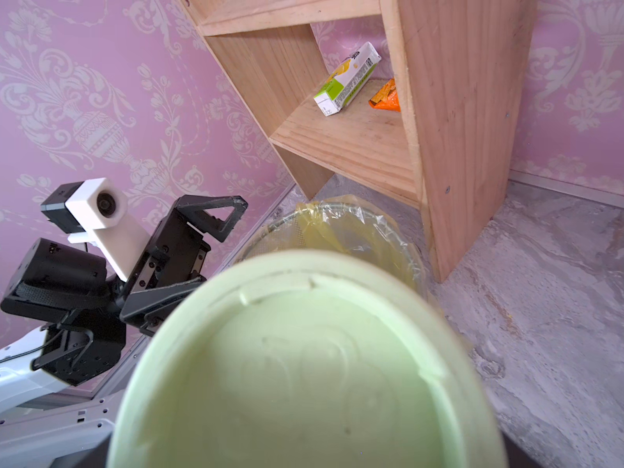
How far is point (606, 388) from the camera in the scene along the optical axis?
34.0 centimetres

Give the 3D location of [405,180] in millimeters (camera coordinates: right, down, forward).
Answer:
(124, -66, 354)

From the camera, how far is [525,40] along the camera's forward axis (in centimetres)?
29.4

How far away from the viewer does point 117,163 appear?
1.817 feet

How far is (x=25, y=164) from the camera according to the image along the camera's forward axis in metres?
0.46

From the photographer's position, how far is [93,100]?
489 mm

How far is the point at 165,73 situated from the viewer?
0.55 metres

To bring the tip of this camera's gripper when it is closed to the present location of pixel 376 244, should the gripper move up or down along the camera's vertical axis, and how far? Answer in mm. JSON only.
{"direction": "up", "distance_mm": 38}

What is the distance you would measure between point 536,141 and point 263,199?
66.0 centimetres

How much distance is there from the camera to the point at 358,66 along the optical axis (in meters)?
0.48

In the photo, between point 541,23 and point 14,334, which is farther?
point 14,334

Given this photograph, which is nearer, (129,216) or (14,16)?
(129,216)

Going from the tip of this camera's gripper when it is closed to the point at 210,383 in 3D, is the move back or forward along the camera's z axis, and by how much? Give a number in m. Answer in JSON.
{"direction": "back", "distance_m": 0.031}

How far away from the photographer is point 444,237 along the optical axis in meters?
0.39

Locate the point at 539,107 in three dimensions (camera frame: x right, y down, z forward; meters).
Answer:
(0.361, -0.188, 0.429)

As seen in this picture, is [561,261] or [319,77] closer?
[561,261]

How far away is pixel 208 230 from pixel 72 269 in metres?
0.13

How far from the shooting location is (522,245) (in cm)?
45.7

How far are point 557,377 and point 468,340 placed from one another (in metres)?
0.10

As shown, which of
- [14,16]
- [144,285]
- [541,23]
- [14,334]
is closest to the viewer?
[144,285]

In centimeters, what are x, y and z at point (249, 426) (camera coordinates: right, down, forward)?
(-1.5, 4.4, 6.4)

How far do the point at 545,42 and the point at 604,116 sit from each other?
5.22 inches

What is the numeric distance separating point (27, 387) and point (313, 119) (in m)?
0.55

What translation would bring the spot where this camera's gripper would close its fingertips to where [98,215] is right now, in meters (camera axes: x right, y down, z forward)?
(-0.166, -0.063, 0.104)

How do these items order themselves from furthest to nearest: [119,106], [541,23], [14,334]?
[14,334]
[119,106]
[541,23]

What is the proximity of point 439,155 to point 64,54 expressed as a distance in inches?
24.98

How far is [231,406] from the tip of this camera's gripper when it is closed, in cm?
3.6
